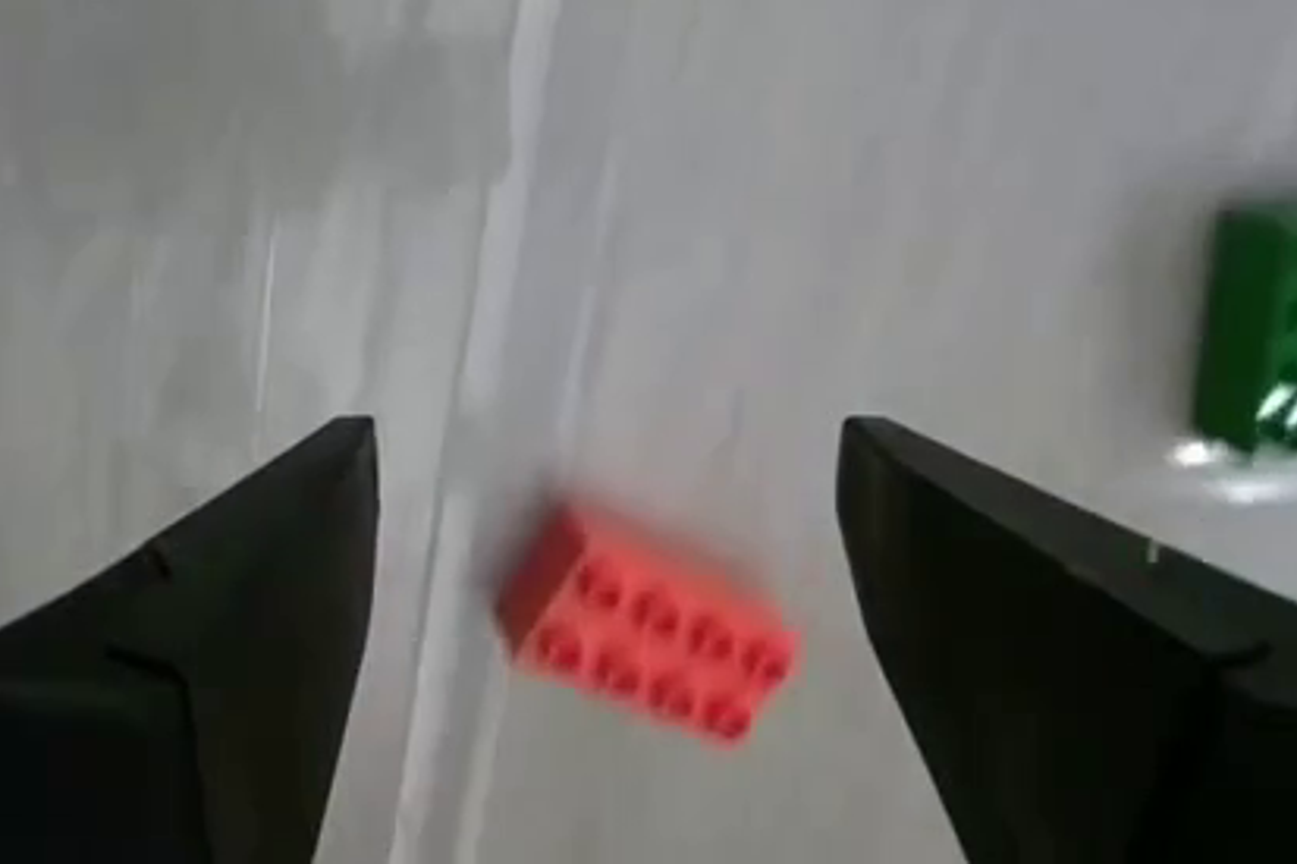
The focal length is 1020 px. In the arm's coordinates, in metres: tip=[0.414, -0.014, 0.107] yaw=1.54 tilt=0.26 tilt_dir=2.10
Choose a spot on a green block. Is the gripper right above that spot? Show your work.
Green block: pixel (1295, 322)
Where the gripper would land: (437, 280)
Offset right in the image ≈ 0.206 m
Offset up in the image ≈ -0.016 m
Image right, in the arm's axes = (cos(yaw), sin(yaw)) = (cos(1.54), sin(1.54)) = (0.031, 1.000)
Image up, in the arm's axes = (-sin(yaw), cos(yaw)) = (-1.000, 0.031)
Move = offset right × image right + offset up × image up = 0.206 × (0.031, 1.000) + (-0.016) × (-1.000, 0.031) = (0.022, 0.206) m
Target = tip + move = (0.414, -0.014) + (0.022, 0.206) = (0.436, 0.192) m
Length of the move = √(0.022² + 0.206²) = 0.207 m
Lined up (within 0.02 m)? 0.207 ≥ 0.02, so no
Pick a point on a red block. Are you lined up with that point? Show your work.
Red block: pixel (648, 623)
Where the gripper would land: (437, 280)
Offset right in the image ≈ 0.044 m
Offset up in the image ≈ -0.078 m
Image right, in the arm's axes = (cos(yaw), sin(yaw)) = (cos(1.54), sin(1.54)) = (0.031, 1.000)
Image up, in the arm's axes = (-sin(yaw), cos(yaw)) = (-1.000, 0.031)
Move = offset right × image right + offset up × image up = 0.044 × (0.031, 1.000) + (-0.078) × (-1.000, 0.031) = (0.079, 0.042) m
Target = tip + move = (0.414, -0.014) + (0.079, 0.042) = (0.493, 0.028) m
Length of the move = √(0.079² + 0.042²) = 0.089 m
Lined up (within 0.02 m)? 0.089 ≥ 0.02, so no
